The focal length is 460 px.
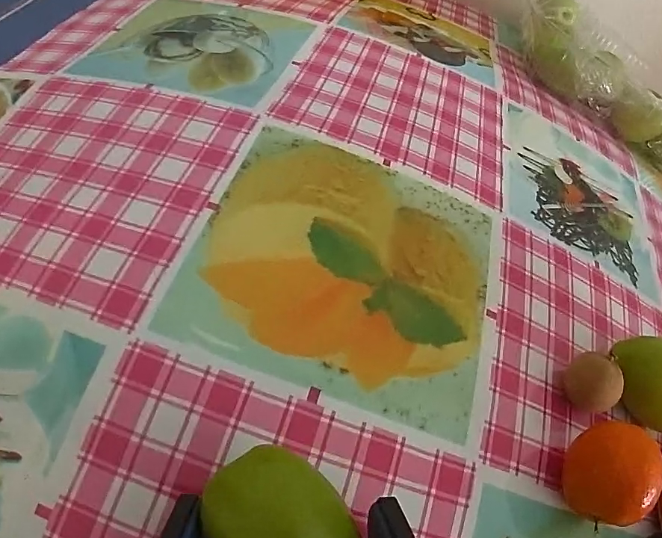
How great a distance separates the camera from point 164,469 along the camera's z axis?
0.377 ft

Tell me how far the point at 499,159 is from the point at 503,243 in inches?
2.58

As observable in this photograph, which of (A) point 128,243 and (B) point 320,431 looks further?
(A) point 128,243

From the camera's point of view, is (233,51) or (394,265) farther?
(233,51)

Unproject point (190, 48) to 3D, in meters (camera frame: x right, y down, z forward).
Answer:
(-0.075, -0.134, 0.239)

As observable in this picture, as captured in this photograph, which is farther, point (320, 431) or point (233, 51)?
point (233, 51)

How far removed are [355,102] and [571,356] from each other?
163mm

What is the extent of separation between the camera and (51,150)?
0.175m

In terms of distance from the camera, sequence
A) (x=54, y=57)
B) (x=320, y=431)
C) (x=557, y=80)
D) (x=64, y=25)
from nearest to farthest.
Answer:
(x=320, y=431) < (x=54, y=57) < (x=64, y=25) < (x=557, y=80)

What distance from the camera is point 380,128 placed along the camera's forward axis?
0.746ft

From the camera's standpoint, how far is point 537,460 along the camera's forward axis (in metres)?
0.147

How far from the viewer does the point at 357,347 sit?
0.503 feet

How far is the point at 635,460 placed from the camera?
0.388 feet

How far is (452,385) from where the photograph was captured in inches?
6.10

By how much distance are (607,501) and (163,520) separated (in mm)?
141

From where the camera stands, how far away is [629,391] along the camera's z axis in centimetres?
16.2

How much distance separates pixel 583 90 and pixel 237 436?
0.356m

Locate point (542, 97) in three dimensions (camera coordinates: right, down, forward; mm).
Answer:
(162, -141, 313)

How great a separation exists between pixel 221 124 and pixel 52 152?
0.077 metres

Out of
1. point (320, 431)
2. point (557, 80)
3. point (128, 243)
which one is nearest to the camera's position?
point (320, 431)

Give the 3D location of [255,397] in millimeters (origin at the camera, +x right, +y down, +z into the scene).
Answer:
(-23, 39, 135)

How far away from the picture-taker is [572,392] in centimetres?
15.8

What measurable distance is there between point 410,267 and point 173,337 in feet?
0.306
